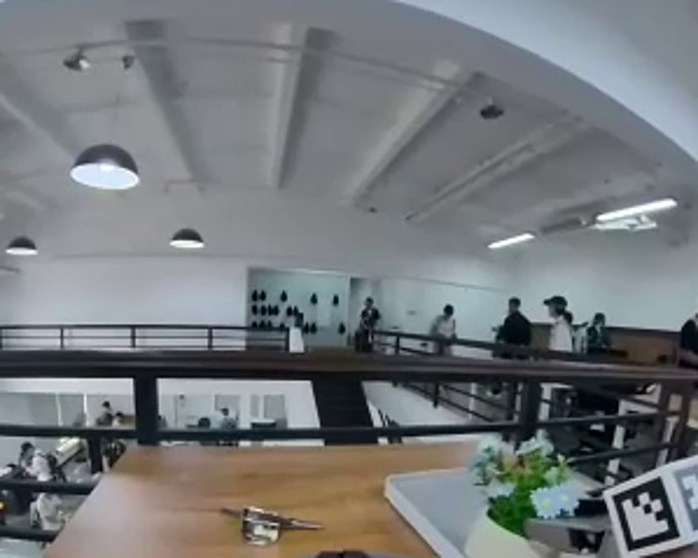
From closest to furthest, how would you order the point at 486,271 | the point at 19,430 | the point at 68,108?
the point at 19,430
the point at 68,108
the point at 486,271

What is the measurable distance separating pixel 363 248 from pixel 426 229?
139.0 cm

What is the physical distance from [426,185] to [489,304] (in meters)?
2.793

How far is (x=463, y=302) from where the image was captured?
23.855ft

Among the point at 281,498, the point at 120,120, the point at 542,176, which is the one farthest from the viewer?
the point at 542,176

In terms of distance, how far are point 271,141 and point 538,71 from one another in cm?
480.3

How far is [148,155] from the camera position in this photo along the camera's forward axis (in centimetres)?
538.0

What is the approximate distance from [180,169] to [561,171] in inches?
236.51

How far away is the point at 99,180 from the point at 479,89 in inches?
148.32

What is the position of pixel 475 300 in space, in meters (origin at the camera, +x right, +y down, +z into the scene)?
(2.640, 0.370, 7.289)

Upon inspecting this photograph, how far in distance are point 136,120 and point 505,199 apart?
19.451ft

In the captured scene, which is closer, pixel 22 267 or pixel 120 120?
pixel 120 120

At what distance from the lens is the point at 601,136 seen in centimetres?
387.4

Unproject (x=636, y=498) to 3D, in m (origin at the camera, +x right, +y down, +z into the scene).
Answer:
(0.248, 0.167, 0.210)

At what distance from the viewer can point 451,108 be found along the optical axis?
423.0cm

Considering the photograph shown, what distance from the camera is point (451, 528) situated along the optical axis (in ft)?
1.542

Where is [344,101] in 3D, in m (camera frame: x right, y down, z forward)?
(-0.055, -2.278, 4.553)

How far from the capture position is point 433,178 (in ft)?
20.502

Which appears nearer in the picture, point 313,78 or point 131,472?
point 131,472

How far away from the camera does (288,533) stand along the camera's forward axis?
0.451 meters

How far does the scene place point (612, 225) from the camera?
486.1 cm

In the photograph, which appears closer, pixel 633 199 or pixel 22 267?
pixel 633 199

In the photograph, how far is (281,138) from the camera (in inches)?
206.41
